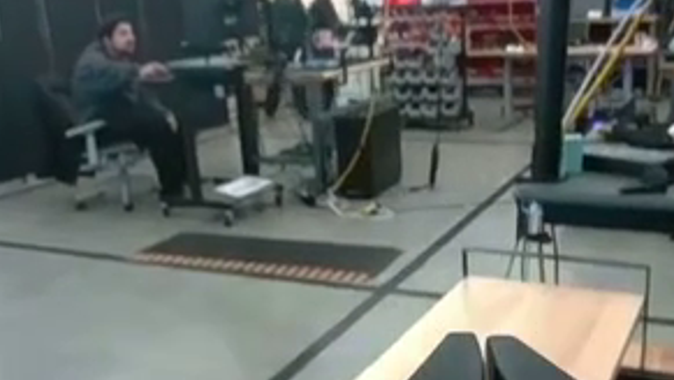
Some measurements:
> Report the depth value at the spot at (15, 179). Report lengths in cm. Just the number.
623.9
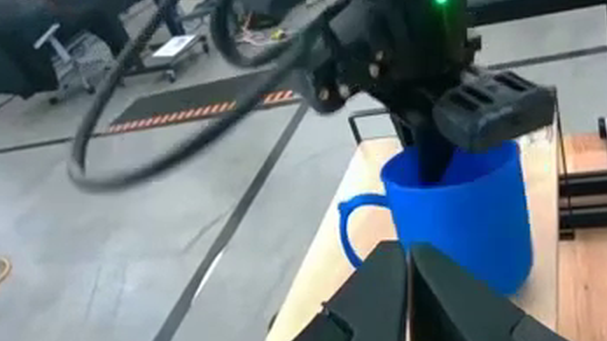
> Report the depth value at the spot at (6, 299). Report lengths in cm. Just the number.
295.7
